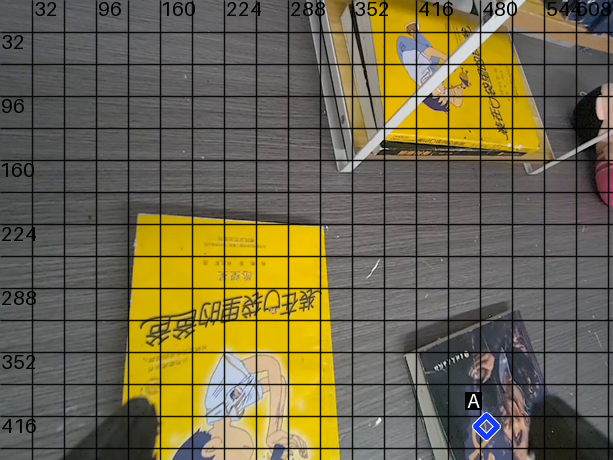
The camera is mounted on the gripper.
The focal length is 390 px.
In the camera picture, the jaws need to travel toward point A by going down.
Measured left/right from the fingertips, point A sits 13.0 cm right.
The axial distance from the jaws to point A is 15.7 cm.
